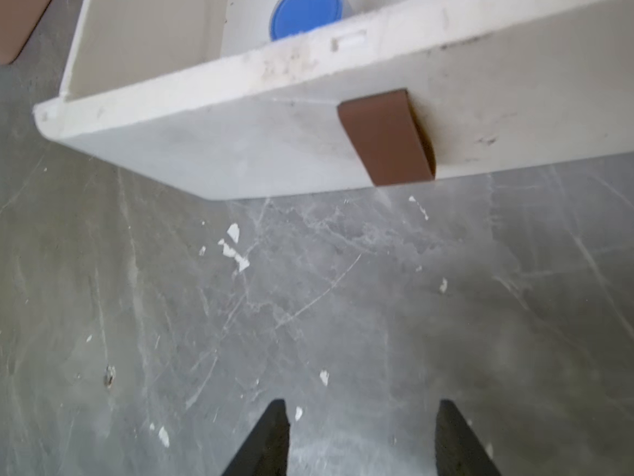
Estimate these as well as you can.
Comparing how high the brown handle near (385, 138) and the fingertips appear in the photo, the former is higher.
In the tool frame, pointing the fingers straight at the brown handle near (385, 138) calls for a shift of 0.8 centimeters right and 5.9 centimeters up.
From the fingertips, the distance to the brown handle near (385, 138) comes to 7.0 centimeters.
